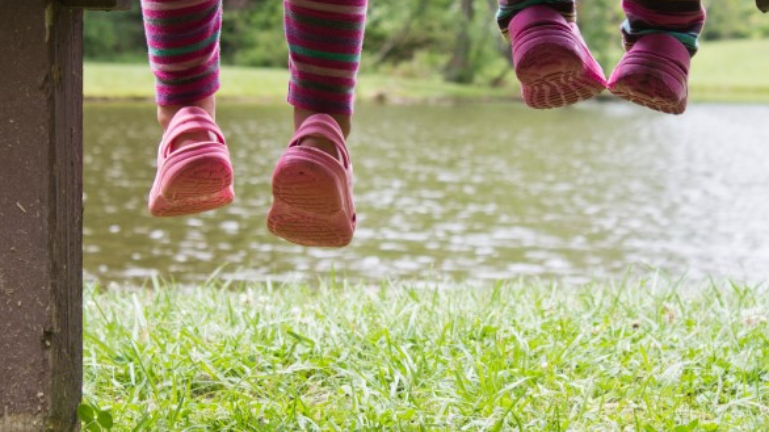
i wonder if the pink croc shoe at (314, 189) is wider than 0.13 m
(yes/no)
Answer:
No.
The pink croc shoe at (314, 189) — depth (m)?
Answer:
1.6
